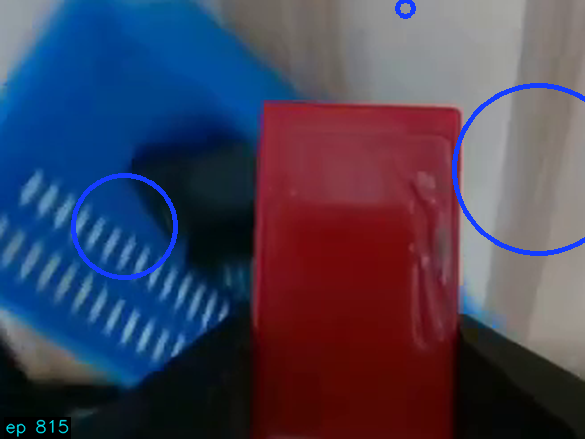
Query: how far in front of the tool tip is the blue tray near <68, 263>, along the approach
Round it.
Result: Around 10 cm.
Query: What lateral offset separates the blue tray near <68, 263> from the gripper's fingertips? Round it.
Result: Left by 9 cm.
